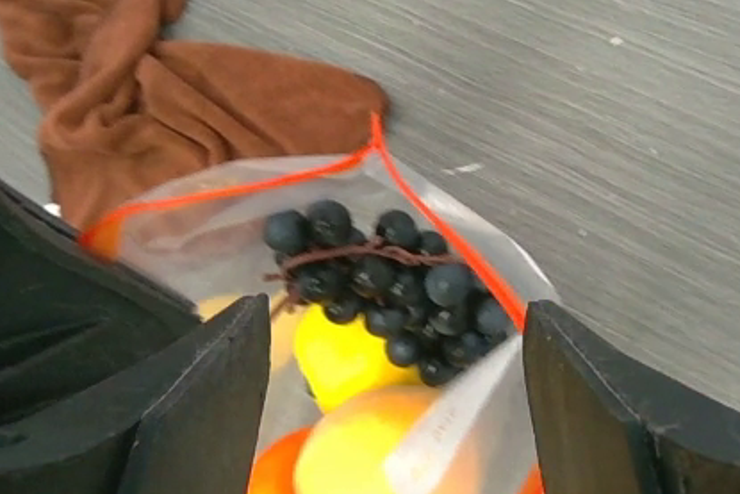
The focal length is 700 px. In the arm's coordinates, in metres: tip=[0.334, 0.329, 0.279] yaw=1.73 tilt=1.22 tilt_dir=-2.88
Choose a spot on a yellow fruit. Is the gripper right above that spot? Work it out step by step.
Yellow fruit: at (345, 362)
Going straight down, the gripper lands at: (518, 409)
Gap right in the picture ≈ -0.065 m
Gap up in the picture ≈ 0.013 m
Picture right, in the arm's axes = (cos(yaw), sin(yaw)) = (cos(1.73), sin(1.73)) = (-0.159, 0.987)
Picture up, in the arm's axes = (-sin(yaw), cos(yaw)) = (-0.987, -0.159)
Move = gap right × picture right + gap up × picture up = -0.065 × (-0.159, 0.987) + 0.013 × (-0.987, -0.159) = (-0.002, -0.066) m
New position = tip + move = (0.334, 0.329) + (-0.002, -0.066) = (0.332, 0.263) m
Length of the move = √((-0.002)² + (-0.066)²) = 0.066 m
Lined up (within 0.02 m)? 0.066 ≥ 0.02, so no
